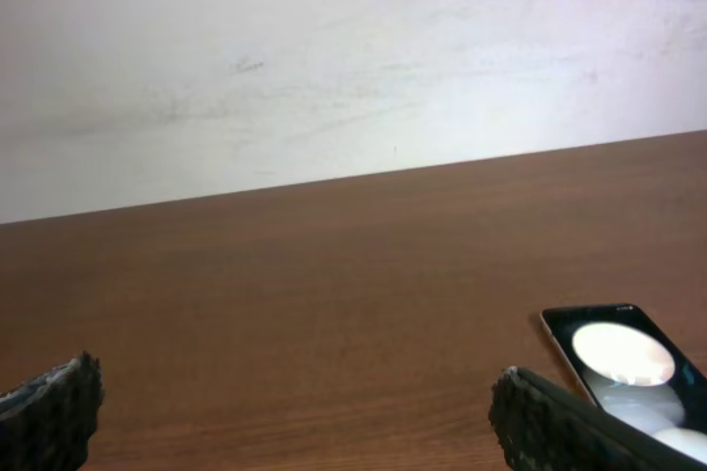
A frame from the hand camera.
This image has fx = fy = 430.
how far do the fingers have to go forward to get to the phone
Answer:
5.1 inches
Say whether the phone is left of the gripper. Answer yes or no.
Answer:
no
